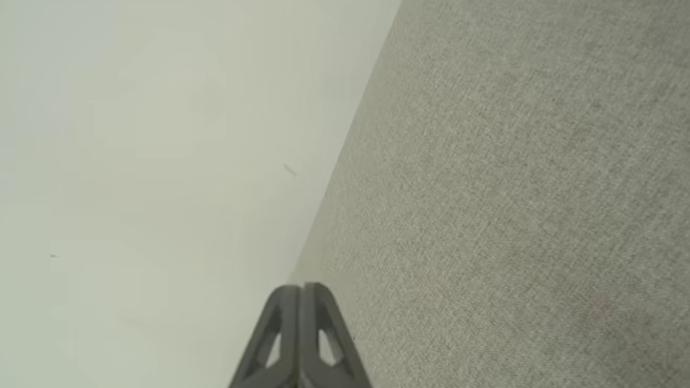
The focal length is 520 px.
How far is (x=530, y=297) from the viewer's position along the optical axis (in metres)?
0.188

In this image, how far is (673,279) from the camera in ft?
0.474

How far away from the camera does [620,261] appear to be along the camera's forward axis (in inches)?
6.37

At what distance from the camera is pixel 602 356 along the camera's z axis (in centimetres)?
15.4

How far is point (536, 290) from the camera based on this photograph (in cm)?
18.7

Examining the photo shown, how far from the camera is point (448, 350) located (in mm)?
217

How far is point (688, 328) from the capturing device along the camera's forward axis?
0.445 ft

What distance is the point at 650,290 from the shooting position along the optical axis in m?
0.149

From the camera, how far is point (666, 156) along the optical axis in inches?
6.38
